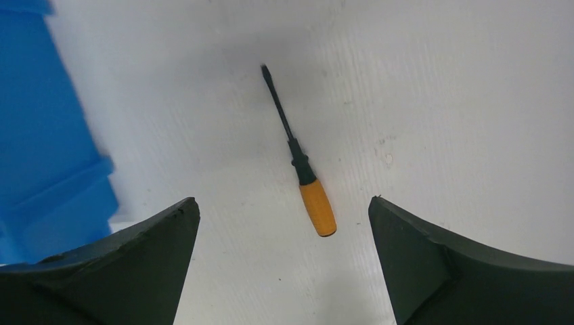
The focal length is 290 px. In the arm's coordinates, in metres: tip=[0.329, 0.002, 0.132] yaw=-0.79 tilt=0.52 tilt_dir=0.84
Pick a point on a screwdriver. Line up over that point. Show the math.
Screwdriver: at (301, 169)
Spot straight below the gripper: (290, 139)
Offset right in the image ≈ 0.010 m
Offset up in the image ≈ -0.027 m
Image right, in the arm's axes = (cos(yaw), sin(yaw)) = (cos(-0.79), sin(-0.79)) = (0.704, -0.710)
Image up, in the arm's axes = (-sin(yaw), cos(yaw)) = (0.710, 0.704)
Move = offset right * image right + offset up * image up = 0.010 * (0.704, -0.710) + (-0.027) * (0.710, 0.704) = (-0.012, -0.026) m
Goal = tip + move = (0.329, 0.002) + (-0.012, -0.026) = (0.317, -0.024) m
Length of the move = sqrt((-0.012)^2 + (-0.026)^2) = 0.029 m
Lined up already (within 0.02 m)? 0.029 >= 0.02, so no
